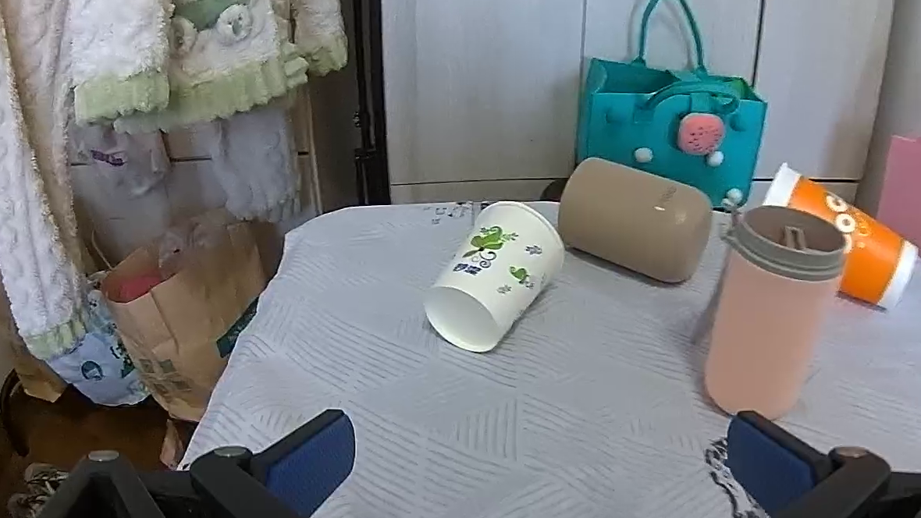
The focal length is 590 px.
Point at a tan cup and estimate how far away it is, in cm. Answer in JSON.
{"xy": [634, 232], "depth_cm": 42.4}
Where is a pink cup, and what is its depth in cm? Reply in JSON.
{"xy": [766, 317], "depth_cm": 27.9}
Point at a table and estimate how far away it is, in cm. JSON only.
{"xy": [528, 423], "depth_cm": 31.4}
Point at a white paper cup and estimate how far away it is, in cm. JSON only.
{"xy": [495, 286], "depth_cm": 34.5}
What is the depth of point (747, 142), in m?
0.896
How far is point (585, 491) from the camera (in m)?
0.273
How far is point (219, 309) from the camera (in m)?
0.952
